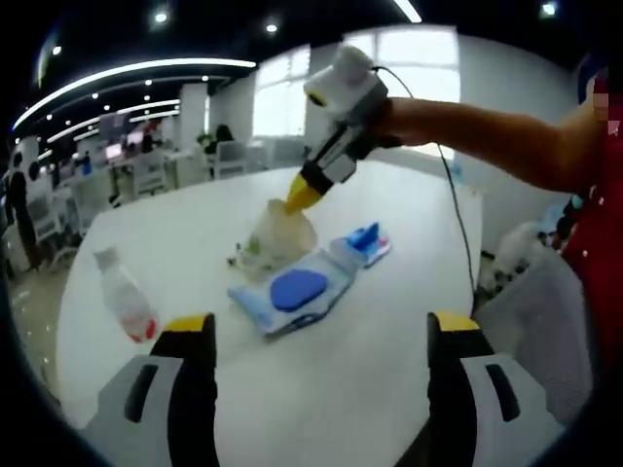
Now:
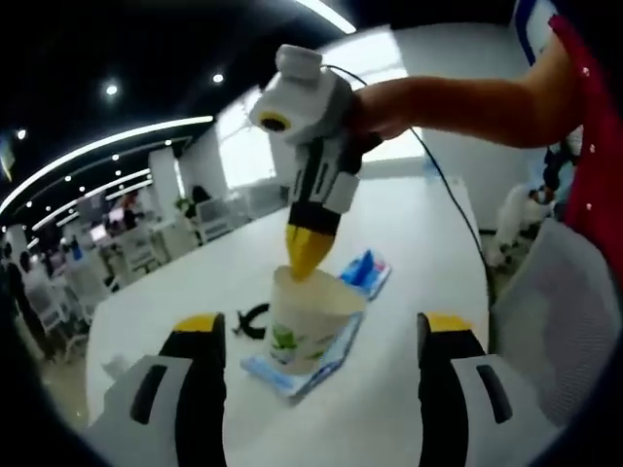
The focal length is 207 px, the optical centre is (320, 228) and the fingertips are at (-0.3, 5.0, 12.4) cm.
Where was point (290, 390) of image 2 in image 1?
[268, 328]
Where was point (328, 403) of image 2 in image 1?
[305, 350]
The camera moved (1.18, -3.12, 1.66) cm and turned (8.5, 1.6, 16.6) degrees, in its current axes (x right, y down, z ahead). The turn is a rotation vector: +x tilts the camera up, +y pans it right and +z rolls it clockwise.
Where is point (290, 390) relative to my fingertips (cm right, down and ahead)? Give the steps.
Same point in image 1: (268, 328)
Lens distortion: too large to triangulate
Depth by eye ≈ 20.9 cm
Right of the camera ≈ -3.9 cm
Down from the camera ≈ 21.4 cm
From the fingertips = (right, down, depth) − fingertips = (-3.9, 21.4, 20.9) − (-0.3, 5.0, 12.4) = (-3.6, 16.4, 8.5) cm
Is that point where the fingertips would close? no
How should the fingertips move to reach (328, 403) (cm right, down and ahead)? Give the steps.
Same point in image 1: (305, 350)
Lens distortion: too large to triangulate
Depth by eye ≈ 19.6 cm
Right of the camera ≈ 1.1 cm
Down from the camera ≈ 22.6 cm
From the fingertips = (right, down, depth) − fingertips = (1.1, 22.6, 19.6) − (-0.3, 5.0, 12.4) = (1.4, 17.6, 7.2) cm
Is that point where the fingertips would close? no
